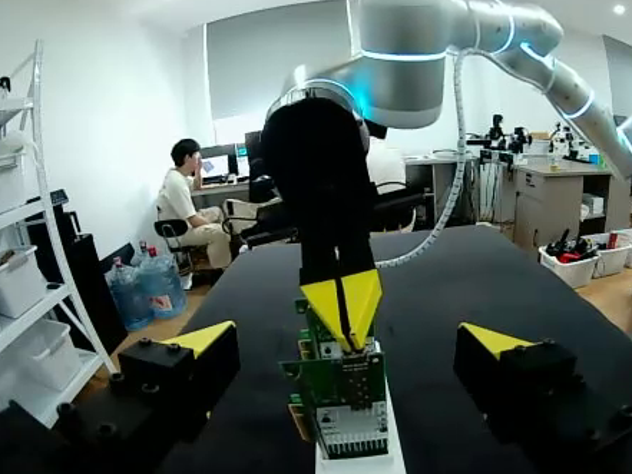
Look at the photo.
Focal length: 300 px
[request] Give me the depth of point 344,10. (Unit: m)
[reply] 2.51 m
[request] Determine the distance from point 348,383 to point 520,98. (Unit: m)
[reply] 3.60 m
[request] Point 477,244 closer than 0.27 m to the lens? Yes or no?
[reply] no
[request] Which is nearer in depth, point 520,98 or point 348,383?
[reply] point 348,383
[request] By how much does the camera's distance to point 255,43 exceed its distance to point 254,310 (m)?
[reply] 2.25 m
[request] distance from camera to point 237,188 (m)?
[reply] 2.52 m
